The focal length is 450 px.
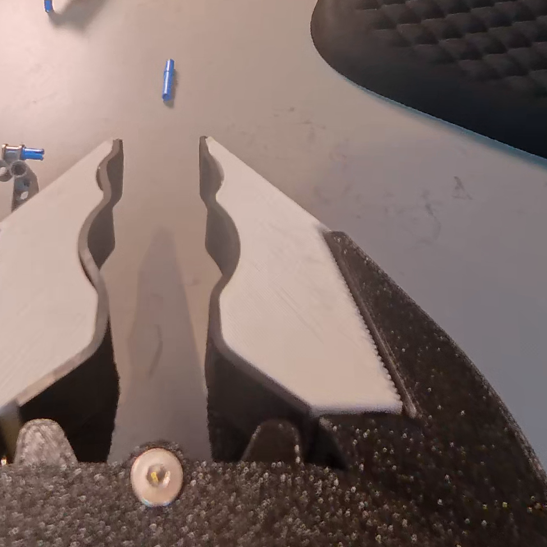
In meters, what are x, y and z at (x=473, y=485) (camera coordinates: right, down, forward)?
(0.023, 0.024, 0.068)

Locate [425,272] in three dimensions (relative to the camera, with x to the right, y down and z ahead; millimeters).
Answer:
(60, -4, 213)

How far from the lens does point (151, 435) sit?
0.164 m

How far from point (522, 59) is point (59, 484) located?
0.906ft

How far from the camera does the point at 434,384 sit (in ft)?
0.256

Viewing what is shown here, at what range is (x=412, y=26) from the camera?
0.780 feet

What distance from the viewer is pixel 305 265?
0.092 m

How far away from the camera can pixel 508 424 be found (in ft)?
0.247

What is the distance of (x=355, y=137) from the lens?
0.231 m

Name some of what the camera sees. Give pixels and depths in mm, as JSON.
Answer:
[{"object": "grey desk", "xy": [389, 235], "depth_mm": 215}]

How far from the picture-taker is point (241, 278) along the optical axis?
0.285 feet

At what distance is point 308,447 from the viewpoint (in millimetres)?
73
